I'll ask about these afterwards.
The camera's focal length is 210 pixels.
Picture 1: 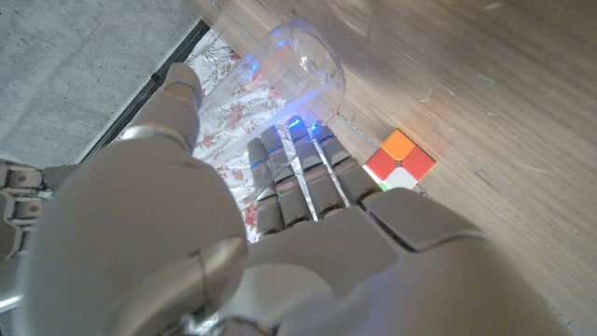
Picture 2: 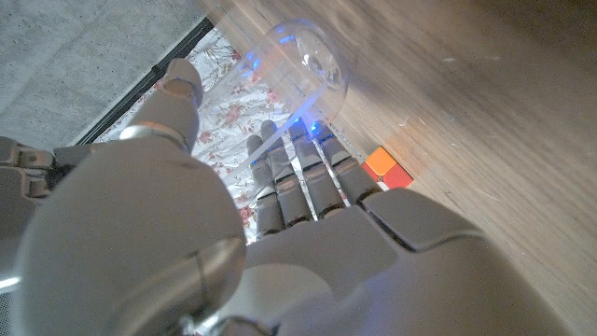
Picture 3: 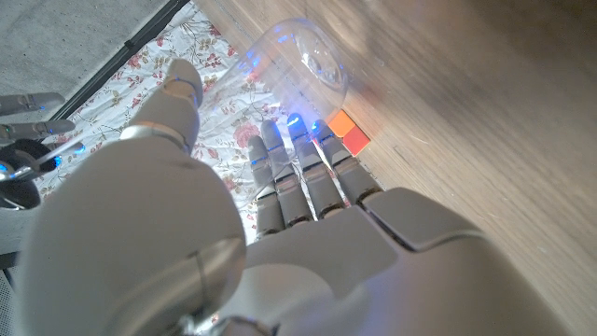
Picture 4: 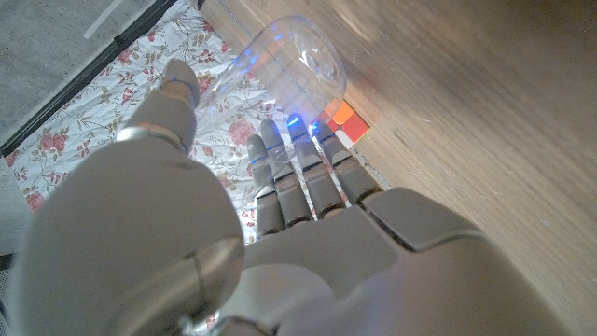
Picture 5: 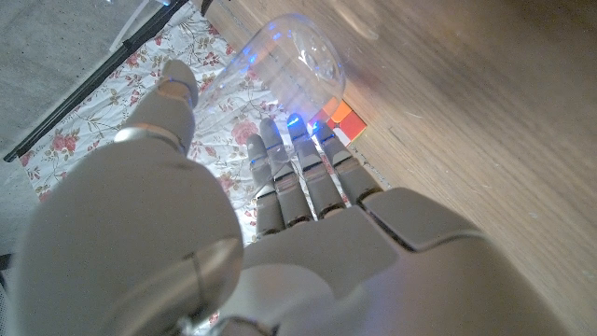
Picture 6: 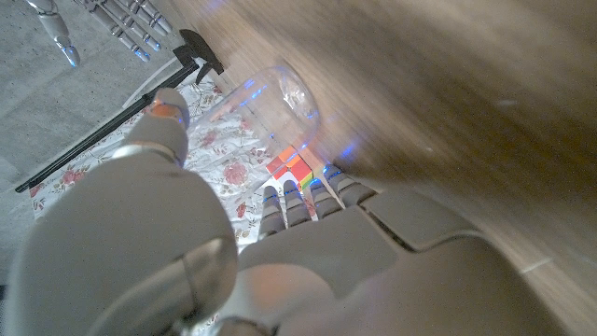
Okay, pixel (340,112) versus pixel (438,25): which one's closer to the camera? Pixel (438,25).
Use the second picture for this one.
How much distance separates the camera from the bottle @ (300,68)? 12.2cm.
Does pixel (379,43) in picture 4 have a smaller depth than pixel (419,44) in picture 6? No.
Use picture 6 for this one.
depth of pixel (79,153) 87.0cm.
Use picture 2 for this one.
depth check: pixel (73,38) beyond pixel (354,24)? Yes.
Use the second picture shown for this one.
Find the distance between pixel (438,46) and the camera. 10.0cm.
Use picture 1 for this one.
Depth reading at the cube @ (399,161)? 21.6cm.
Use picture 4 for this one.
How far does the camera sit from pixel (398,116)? 18.1cm.
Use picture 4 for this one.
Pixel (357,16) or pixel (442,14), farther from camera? Pixel (357,16).
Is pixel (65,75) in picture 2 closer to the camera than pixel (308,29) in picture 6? No.
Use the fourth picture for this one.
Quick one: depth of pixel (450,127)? 14.2cm.
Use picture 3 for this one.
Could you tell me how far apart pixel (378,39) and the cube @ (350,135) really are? 12.5cm.
